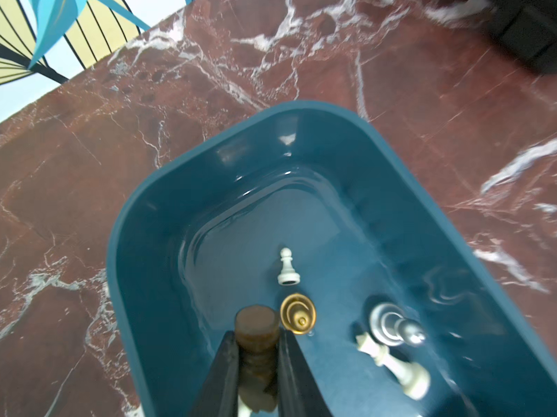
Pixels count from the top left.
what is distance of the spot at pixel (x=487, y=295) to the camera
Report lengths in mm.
Somewhere near 131 mm.
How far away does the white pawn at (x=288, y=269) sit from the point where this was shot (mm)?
It's about 170 mm away.
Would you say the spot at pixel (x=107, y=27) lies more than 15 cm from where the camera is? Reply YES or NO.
YES
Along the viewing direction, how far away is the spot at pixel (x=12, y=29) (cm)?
Looks like 19.2 cm.
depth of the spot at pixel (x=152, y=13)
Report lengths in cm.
About 25.7 cm from the camera.
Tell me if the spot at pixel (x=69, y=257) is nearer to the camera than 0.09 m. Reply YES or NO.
NO
